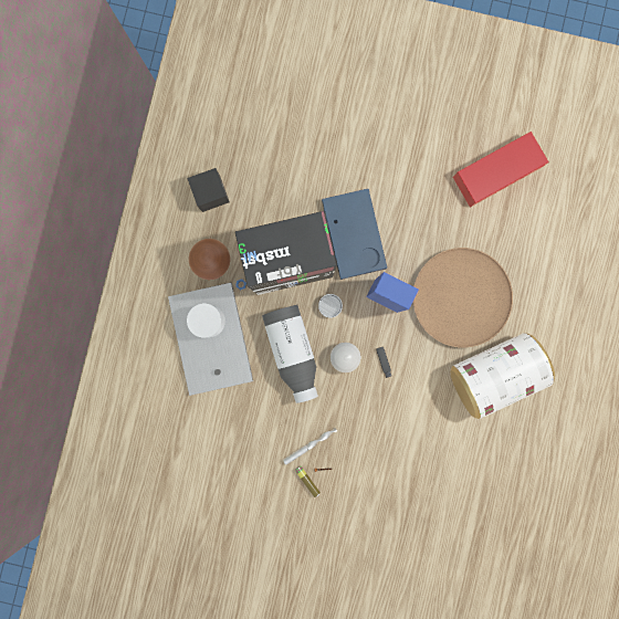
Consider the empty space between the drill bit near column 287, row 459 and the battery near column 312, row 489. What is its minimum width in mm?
11 millimeters
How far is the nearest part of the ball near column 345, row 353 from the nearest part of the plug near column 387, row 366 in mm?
26 millimeters
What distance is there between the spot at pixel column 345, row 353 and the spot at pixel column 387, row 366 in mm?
69 millimeters
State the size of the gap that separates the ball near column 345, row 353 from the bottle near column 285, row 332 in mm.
20 millimeters
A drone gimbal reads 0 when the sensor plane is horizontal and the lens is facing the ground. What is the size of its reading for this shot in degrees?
2°
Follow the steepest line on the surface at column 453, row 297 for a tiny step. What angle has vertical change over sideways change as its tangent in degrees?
0°
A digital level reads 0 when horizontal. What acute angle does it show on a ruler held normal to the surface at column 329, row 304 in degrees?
89°
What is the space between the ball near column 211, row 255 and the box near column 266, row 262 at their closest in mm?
23 millimeters
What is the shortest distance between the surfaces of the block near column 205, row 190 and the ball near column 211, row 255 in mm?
41 millimeters
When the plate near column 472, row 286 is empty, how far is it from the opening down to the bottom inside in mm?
11 millimeters
